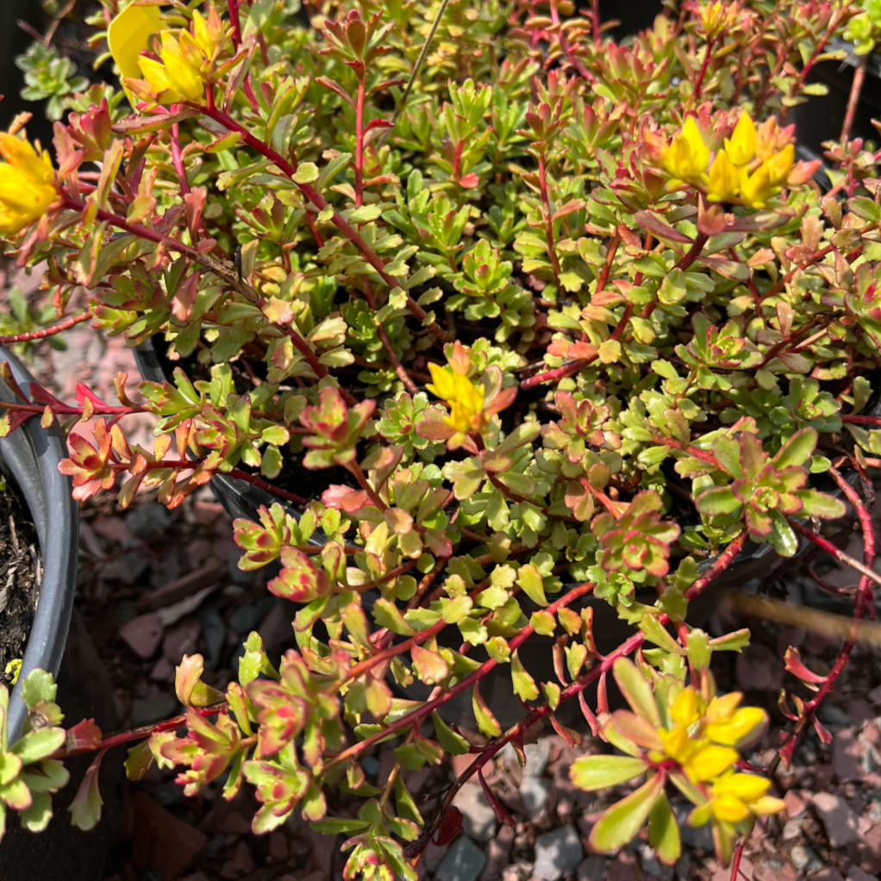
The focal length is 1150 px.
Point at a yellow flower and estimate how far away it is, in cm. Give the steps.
Position in the image: (736, 800)
Opposite edges: (691, 811), (779, 799)
Span in the image = sqrt((779 - 691)^2 + (811 - 799)^2) = 89 px
True span: about 1.9 cm
Depth = focal length * true span / span in the image = 1150 * 1.9 / 89 = 24.6 cm
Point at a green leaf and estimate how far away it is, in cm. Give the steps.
Position in the image: (604, 771)
Opposite edges: (569, 775), (645, 765)
Span in the image = sqrt((645 - 569)^2 + (775 - 765)^2) = 77 px
True span: about 1.7 cm
Depth = focal length * true span / span in the image = 1150 * 1.7 / 77 = 25.4 cm
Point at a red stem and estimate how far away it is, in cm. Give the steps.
Position in the image: (462, 686)
Opposite edges: (324, 765), (591, 589)
Span in the image = sqrt((591 - 324)^2 + (765 - 589)^2) = 320 px
True span: about 8.4 cm
Depth = focal length * true span / span in the image = 1150 * 8.4 / 320 = 30.2 cm
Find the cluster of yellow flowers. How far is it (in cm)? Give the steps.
Position in the image: (715, 755)
Opposite edges: (684, 688), (746, 818)
Span in the image = sqrt((746 - 684)^2 + (818 - 688)^2) = 144 px
True span: about 3.1 cm
Depth = focal length * true span / span in the image = 1150 * 3.1 / 144 = 24.8 cm
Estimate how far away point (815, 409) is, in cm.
34.2
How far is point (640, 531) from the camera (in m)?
0.293
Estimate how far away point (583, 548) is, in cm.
34.3
